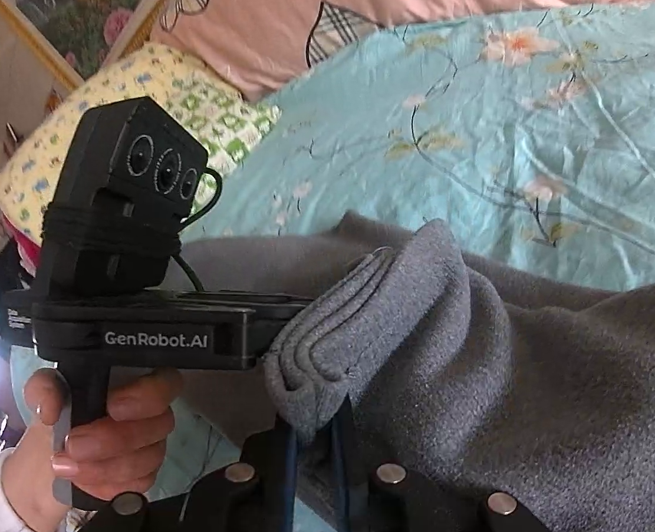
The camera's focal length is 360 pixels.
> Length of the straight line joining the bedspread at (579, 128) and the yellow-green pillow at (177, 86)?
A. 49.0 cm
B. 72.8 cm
B
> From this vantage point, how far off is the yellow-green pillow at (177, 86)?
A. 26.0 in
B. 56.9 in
A
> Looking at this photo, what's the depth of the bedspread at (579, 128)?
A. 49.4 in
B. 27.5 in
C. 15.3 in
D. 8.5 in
D
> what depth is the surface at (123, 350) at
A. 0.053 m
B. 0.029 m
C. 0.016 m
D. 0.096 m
D
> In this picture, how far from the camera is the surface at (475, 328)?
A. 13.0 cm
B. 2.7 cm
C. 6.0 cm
A
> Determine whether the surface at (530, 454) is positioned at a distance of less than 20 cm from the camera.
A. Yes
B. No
A
